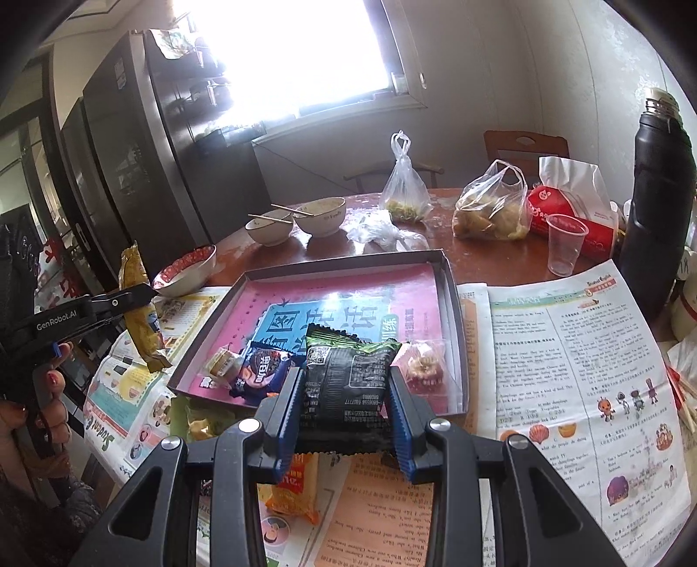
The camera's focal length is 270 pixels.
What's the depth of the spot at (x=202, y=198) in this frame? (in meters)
Looks like 0.908m.
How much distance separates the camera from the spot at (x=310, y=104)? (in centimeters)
Depth: 110.8cm.
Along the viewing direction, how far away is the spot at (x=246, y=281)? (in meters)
Approximately 0.409m.
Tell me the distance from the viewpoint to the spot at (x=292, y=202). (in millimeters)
It's about 1406mm away.
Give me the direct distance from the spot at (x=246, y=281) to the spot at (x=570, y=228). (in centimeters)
Just about 49.9cm.
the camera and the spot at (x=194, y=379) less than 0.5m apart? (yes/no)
yes
